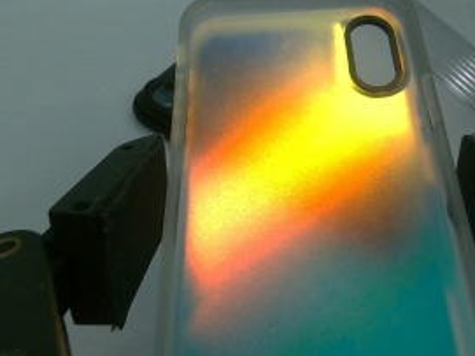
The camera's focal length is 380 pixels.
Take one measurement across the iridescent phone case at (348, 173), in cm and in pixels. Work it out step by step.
Actual span ≈ 6.4 cm
Opposite edges: (170, 173), (453, 173)
Apparent span = 453 - 170 = 283 px
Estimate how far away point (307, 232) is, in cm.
8.1
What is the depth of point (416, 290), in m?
0.075
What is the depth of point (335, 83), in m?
0.095
